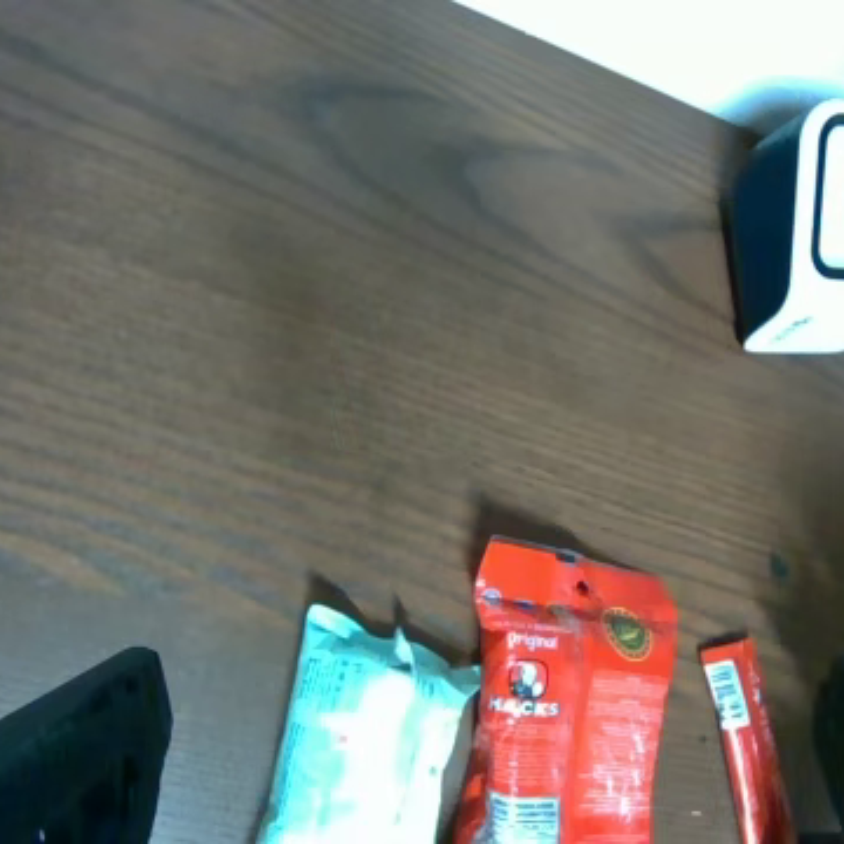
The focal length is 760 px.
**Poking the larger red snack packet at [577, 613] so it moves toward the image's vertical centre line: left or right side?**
right

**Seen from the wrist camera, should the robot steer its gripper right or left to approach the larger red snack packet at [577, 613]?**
right

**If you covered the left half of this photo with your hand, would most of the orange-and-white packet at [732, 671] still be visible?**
yes

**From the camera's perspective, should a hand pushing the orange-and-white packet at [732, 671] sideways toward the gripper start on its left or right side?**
right

